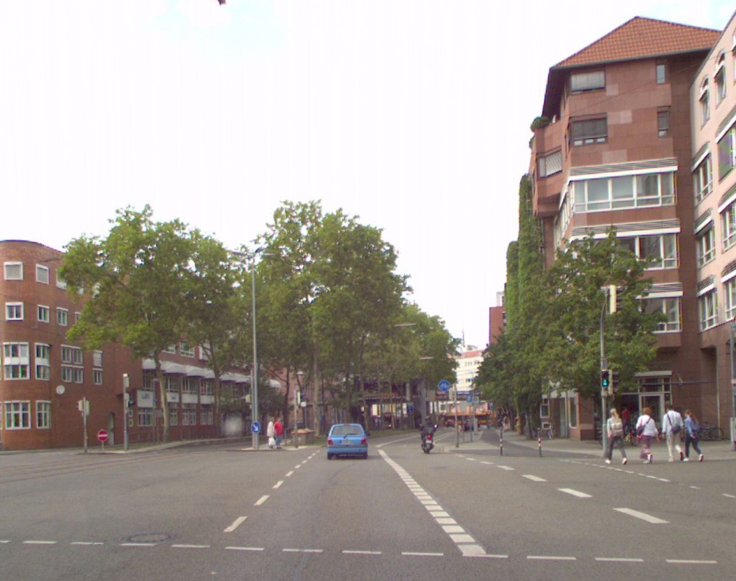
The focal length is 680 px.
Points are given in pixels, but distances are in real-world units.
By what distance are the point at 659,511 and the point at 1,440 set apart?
2276 inches

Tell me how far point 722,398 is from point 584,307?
29.7 feet

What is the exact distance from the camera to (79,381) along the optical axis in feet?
203

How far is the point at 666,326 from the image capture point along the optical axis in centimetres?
3829

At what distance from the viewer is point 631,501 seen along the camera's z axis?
440 inches

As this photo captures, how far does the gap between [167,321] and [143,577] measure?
136ft

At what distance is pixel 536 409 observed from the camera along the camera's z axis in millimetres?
48306

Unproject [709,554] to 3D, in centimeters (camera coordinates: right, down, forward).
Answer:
(362, 276, 694)

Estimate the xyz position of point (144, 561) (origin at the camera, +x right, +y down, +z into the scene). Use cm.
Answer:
(-241, 285, 682)

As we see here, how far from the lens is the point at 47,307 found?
58544 millimetres

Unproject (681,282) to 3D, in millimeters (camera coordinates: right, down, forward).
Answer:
(17188, -239, 38644)

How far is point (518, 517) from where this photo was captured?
9489 mm

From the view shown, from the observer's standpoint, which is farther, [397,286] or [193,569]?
[397,286]

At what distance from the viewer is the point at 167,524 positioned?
9281 millimetres

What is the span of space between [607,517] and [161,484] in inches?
411

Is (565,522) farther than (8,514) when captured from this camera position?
No

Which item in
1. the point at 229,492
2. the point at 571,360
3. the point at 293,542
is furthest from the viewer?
the point at 571,360

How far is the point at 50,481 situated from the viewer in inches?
663

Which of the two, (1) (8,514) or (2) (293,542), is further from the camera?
(1) (8,514)

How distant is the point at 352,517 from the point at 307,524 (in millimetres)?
1004

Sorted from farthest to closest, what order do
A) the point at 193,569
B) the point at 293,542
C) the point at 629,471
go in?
the point at 629,471, the point at 293,542, the point at 193,569

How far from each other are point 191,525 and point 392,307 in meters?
39.9

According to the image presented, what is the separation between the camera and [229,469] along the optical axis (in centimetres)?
1977
